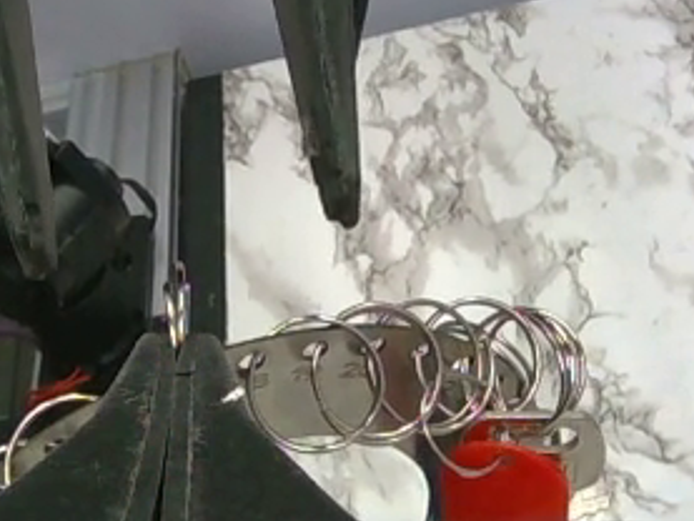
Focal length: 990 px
**Question:** Which one is deeper in the image, the surface at (504, 106) or the surface at (457, 16)?
[a] the surface at (504, 106)
[b] the surface at (457, 16)
**Answer:** [b]

**Question:** What's the camera depth reading for the surface at (454, 241)?
[a] 0.62m
[b] 0.40m
**Answer:** [a]

**Question:** which is nearer, the surface at (93, 184) or the surface at (269, 111)
[a] the surface at (93, 184)
[b] the surface at (269, 111)
**Answer:** [a]

**Question:** From where this photo was taken, how far away is the surface at (174, 291)?
[a] 1.21m
[b] 0.63m
[c] 2.35m
**Answer:** [b]

